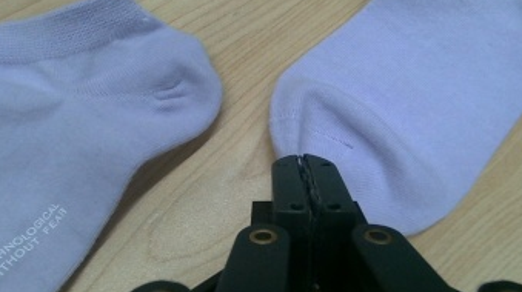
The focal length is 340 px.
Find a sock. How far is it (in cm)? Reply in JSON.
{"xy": [402, 100], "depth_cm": 12.6}
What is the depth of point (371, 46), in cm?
13.8
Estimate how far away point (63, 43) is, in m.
0.128
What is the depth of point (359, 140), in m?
0.114
